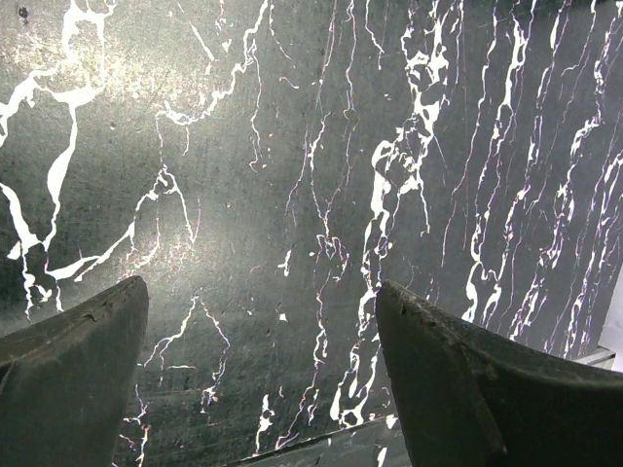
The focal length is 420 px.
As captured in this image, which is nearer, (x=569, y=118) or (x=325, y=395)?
(x=325, y=395)

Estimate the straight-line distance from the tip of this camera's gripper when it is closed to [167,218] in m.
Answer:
0.077

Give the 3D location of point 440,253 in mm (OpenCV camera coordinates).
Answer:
(103, 16, 351)

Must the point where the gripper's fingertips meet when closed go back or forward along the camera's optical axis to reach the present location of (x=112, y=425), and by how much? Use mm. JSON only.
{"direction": "back", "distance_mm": 37}

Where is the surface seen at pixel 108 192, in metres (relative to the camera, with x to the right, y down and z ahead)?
(-0.091, -0.019, 0.179)

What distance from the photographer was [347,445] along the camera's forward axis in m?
0.334

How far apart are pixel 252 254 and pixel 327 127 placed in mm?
86

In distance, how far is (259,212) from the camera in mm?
233

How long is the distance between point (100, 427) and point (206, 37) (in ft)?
0.553

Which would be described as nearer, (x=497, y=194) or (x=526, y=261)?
(x=497, y=194)

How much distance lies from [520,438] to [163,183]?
172 millimetres

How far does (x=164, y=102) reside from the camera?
0.187 meters

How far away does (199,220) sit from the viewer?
0.210m

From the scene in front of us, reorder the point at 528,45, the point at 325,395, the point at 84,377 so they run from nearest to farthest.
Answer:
the point at 84,377, the point at 325,395, the point at 528,45

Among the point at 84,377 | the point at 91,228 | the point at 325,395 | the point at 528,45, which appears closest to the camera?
the point at 84,377

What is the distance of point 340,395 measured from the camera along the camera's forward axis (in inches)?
12.28

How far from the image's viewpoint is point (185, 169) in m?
0.200

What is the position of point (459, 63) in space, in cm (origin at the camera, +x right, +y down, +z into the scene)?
(10.6, -12.2, 31.5)

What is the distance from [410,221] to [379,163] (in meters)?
0.057

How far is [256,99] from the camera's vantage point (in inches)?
8.53

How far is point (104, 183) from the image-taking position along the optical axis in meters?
0.177

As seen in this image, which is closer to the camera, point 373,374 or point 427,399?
point 427,399

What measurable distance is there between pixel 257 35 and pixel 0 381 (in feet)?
0.633

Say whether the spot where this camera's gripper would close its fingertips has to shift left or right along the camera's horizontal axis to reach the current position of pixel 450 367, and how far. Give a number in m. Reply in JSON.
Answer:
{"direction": "right", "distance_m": 0.048}

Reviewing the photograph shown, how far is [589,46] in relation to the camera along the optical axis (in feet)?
1.418

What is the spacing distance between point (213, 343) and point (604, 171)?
1.662ft

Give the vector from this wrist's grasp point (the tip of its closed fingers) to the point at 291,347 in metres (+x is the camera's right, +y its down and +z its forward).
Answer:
(0.005, 0.055, 0.123)
